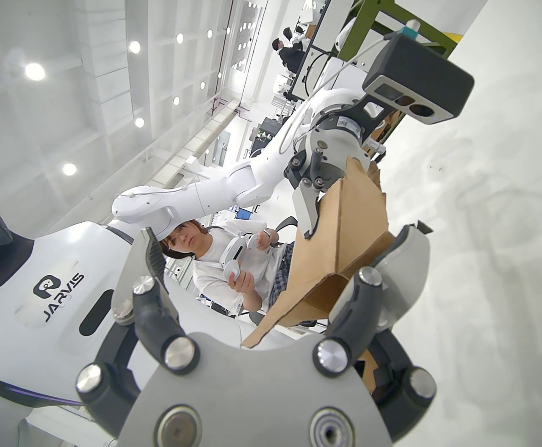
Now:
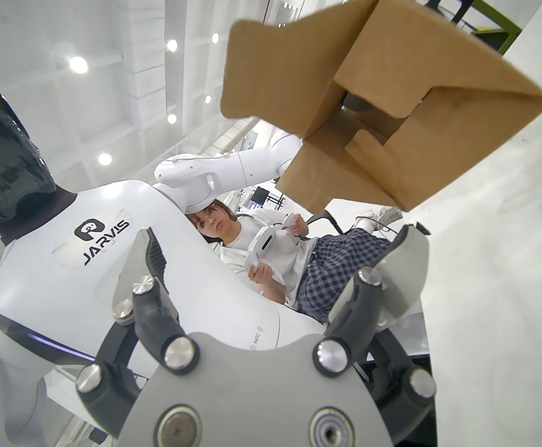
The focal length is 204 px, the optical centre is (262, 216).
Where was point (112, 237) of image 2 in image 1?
[69, 292]
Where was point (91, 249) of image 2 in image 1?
[50, 306]
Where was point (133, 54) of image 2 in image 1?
[93, 57]
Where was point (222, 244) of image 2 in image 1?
[195, 257]
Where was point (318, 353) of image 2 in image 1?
on the gripper
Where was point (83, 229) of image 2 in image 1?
[40, 287]
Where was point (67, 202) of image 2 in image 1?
[24, 255]
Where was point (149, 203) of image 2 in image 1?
[104, 249]
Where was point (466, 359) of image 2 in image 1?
hidden
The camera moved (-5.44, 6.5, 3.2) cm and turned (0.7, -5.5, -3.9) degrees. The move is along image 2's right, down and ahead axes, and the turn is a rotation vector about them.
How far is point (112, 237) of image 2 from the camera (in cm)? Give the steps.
In image 1: (69, 292)
Lens distortion: too large to triangulate
Estimated depth: about 26.5 cm
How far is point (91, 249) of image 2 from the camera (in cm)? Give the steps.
In image 1: (50, 306)
Lens distortion: too large to triangulate
Estimated depth: about 24.8 cm
